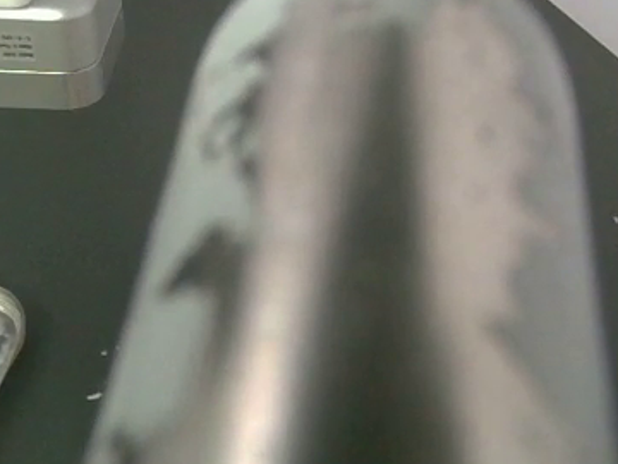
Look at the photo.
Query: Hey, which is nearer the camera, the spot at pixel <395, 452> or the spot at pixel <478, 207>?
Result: the spot at pixel <395, 452>
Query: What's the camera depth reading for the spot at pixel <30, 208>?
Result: 15.1 inches
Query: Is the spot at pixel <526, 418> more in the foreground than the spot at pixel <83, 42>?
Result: no
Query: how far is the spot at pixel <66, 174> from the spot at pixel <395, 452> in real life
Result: 8.7 inches
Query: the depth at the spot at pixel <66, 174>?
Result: 15.7 inches
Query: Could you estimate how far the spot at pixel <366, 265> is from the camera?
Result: 15.2 inches
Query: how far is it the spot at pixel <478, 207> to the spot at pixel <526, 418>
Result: 4.8 inches
